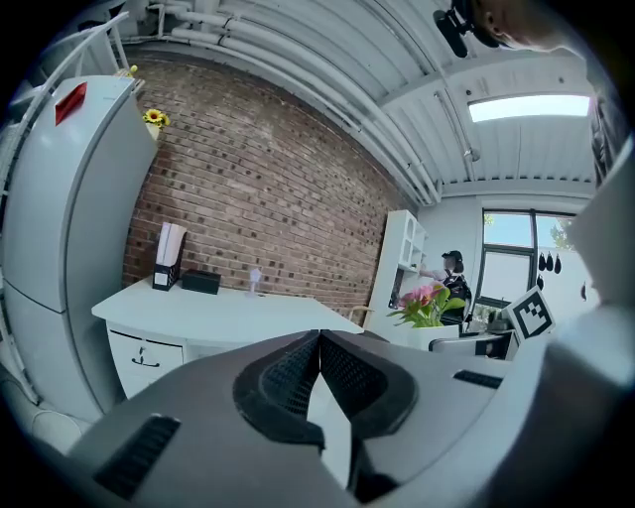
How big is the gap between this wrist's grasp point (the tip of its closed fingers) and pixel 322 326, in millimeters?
718

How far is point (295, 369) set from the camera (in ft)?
0.244

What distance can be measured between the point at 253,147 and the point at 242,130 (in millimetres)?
167

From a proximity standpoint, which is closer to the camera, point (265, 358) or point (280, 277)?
point (265, 358)

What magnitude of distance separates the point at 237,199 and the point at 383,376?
1134mm

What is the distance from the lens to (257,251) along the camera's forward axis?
40.86 inches

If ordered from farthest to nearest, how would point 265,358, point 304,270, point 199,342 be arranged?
point 304,270 > point 199,342 > point 265,358

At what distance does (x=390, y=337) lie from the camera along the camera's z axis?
139.5 cm

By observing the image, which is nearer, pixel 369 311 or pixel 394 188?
pixel 369 311

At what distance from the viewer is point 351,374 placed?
0.228 ft

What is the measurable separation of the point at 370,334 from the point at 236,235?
164.4 centimetres

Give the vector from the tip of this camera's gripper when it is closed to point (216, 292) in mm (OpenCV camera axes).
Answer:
(-580, 167, 633)

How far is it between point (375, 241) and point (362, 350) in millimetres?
1849

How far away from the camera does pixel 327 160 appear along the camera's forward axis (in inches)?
51.60

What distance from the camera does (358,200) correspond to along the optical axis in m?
1.571

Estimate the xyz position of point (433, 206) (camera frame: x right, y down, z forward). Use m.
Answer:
(2.076, -0.842, 2.232)

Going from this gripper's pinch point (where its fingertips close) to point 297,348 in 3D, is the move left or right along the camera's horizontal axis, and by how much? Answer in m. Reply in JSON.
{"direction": "left", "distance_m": 0.020}

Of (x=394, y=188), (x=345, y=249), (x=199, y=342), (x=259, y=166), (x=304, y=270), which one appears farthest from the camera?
(x=394, y=188)

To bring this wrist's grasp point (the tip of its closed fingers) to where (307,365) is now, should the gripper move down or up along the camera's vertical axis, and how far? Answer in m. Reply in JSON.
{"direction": "down", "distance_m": 0.022}

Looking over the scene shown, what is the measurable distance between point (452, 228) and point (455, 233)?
0.098 meters

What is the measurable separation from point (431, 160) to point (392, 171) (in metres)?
0.701

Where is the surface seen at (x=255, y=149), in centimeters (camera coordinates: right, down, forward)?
(-46.7, -78.7, 94.5)

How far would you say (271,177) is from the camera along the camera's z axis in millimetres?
1040

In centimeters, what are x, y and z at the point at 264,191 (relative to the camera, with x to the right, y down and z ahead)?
(-39.3, -45.7, 102.7)

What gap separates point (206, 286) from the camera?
2.334 ft

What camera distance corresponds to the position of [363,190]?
5.264ft

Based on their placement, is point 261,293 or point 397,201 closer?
point 261,293
